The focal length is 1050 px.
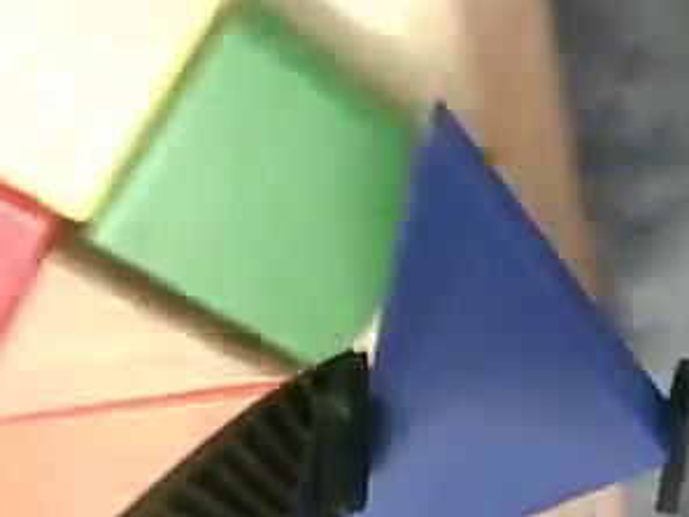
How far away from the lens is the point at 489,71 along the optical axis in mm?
125

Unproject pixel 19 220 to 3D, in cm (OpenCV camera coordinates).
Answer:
(-4.0, -0.5, 13.9)

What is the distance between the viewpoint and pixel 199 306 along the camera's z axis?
0.15 meters

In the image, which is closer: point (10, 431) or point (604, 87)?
point (604, 87)

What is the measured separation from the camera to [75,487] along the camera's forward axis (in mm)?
167

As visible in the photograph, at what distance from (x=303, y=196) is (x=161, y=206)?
0.059 ft

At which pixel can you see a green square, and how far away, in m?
(261, 187), 0.135 m

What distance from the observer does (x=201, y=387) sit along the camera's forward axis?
0.505 feet

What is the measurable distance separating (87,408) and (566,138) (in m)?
0.08

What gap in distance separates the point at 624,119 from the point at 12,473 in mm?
104

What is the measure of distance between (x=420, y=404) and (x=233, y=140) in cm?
4.0

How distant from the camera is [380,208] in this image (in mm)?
134

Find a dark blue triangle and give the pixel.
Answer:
[485,352]

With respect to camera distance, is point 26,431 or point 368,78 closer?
point 368,78

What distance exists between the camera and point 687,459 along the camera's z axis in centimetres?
11.2

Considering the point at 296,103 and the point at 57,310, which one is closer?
the point at 296,103

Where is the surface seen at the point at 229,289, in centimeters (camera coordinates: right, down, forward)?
(-1.5, 0.4, 14.3)

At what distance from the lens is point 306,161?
13.2cm

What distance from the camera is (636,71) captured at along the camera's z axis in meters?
0.13
